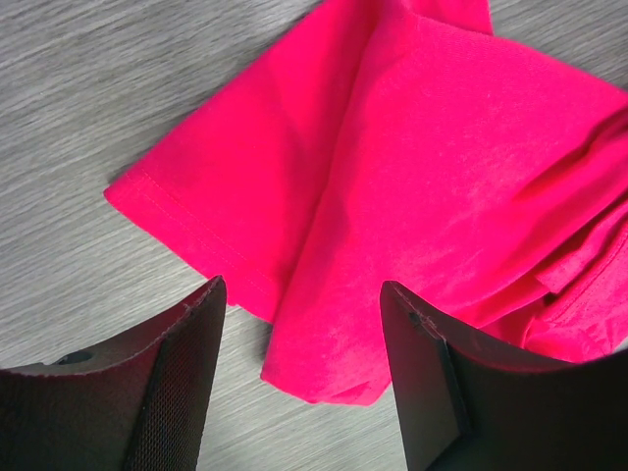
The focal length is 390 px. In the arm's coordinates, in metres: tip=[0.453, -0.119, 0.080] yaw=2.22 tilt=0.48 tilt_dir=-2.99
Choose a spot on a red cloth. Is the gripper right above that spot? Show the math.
Red cloth: at (404, 144)
Where the gripper would land: (280, 226)
Offset right in the image ≈ 0.052 m
Offset up in the image ≈ 0.045 m
Image right, in the arm's axes = (cos(yaw), sin(yaw)) = (cos(2.22), sin(2.22)) = (-0.605, 0.797)
Image up, in the arm's axes = (-sin(yaw), cos(yaw)) = (-0.797, -0.605)
Move = offset right × image right + offset up × image up = 0.052 × (-0.605, 0.797) + 0.045 × (-0.797, -0.605) = (-0.067, 0.014) m
Goal = tip + move = (0.453, -0.119) + (-0.067, 0.014) = (0.386, -0.105) m
Distance to move = √((-0.067)² + 0.014²) = 0.068 m
Lined up (within 0.02 m)? 0.068 ≥ 0.02, so no
